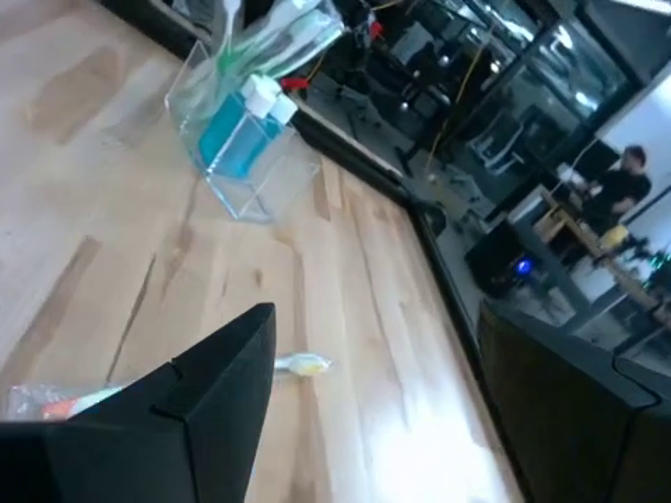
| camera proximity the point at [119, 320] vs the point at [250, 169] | The point at [119, 320] |
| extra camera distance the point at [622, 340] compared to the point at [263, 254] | 296.5 cm |
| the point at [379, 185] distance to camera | 76.1 cm |
